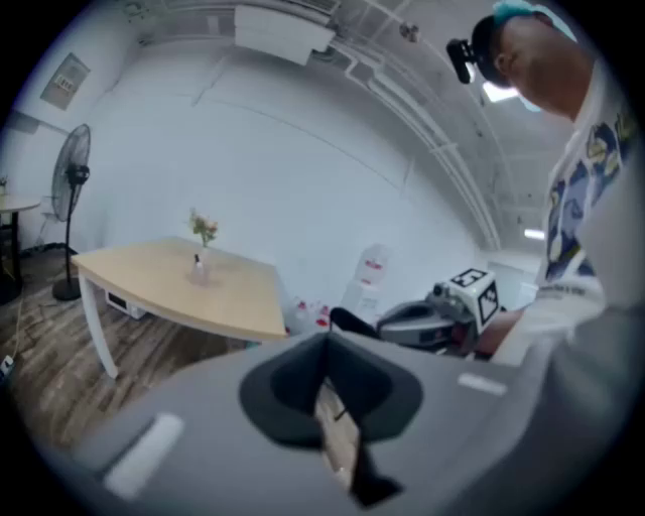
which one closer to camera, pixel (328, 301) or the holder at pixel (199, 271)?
The holder at pixel (199, 271).
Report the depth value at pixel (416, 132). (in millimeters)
1318 mm.
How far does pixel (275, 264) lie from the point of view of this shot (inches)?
56.6 in.
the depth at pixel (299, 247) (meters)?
1.489 m.
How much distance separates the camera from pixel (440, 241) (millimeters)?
2208 mm.
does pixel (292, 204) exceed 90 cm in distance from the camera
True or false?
True.
